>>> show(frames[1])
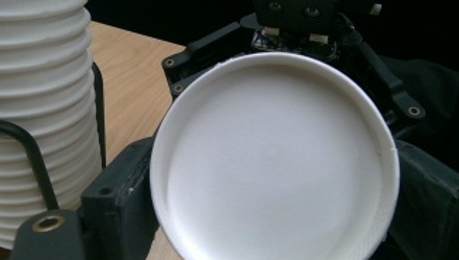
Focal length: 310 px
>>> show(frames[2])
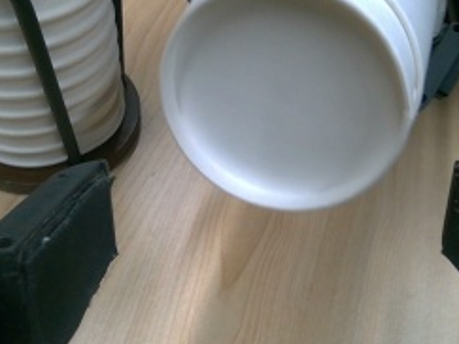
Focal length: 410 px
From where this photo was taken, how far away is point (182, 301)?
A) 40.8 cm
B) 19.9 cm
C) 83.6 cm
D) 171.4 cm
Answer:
B)
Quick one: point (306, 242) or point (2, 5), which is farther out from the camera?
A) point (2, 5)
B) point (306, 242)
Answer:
B)
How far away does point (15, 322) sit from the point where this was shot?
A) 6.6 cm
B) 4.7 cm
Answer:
A)
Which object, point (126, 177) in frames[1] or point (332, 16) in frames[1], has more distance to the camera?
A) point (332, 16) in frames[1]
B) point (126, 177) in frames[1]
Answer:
A)
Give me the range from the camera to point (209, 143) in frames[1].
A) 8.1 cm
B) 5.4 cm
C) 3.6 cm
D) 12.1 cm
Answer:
A)
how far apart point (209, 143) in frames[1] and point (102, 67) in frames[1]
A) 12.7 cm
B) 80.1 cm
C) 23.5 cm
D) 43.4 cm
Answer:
D)
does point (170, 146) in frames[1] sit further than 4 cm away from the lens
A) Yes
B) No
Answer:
A)
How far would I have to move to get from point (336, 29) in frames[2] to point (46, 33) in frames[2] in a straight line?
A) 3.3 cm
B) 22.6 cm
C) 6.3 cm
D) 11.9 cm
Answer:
D)
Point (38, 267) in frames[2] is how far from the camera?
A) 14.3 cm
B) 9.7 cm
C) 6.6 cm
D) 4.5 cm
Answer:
C)
